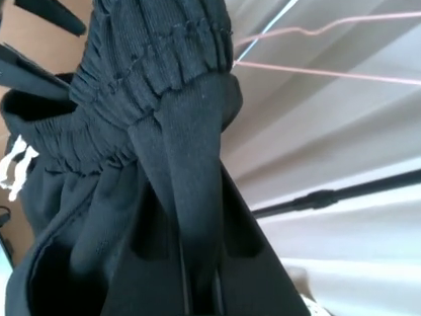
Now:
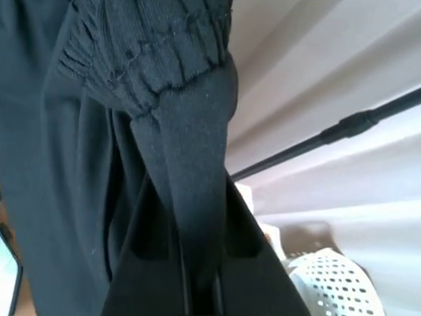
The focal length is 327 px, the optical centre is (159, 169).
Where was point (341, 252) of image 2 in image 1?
[314, 300]
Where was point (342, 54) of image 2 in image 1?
[323, 128]
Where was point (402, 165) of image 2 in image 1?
[368, 230]
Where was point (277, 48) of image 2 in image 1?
[269, 113]
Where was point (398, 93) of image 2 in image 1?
[364, 172]
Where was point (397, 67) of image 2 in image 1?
[364, 149]
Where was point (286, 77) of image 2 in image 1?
[276, 139]
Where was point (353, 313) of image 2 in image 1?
out of view
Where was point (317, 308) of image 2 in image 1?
out of view
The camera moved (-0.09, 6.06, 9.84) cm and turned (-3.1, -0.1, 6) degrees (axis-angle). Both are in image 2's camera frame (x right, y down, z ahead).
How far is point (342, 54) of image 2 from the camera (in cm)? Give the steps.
In image 1: (323, 128)
Lens distortion: small
Corrected for the turn = (323, 128) rotated by (3.1, 0.1, -6) degrees = (319, 93)
Shift in y = 93 − 54 = 39 px
Pixels from centre = 93 − 169 = -76 px
Depth = (focal length × move down − pixels from centre × move ahead) ÷ shift = (327 × 6.06 − (-76) × 9.84) ÷ 39 = (1981.62 − (-747.84)) ÷ 39 = 2729.46 ÷ 39 = 70.0 cm
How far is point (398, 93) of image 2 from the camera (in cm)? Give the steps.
In image 1: (364, 172)
Lens distortion: small
Corrected for the turn = (364, 172) rotated by (3.1, 0.1, -6) degrees = (364, 133)
Shift in y = 133 − 93 = 40 px
Pixels from centre = 133 − 169 = -36 px
Depth = (focal length × move down − pixels from centre × move ahead) ÷ shift = (327 × 6.06 − (-36) × 9.84) ÷ 40 = (1981.62 − (-354.24)) ÷ 40 = 2335.86 ÷ 40 = 58.4 cm
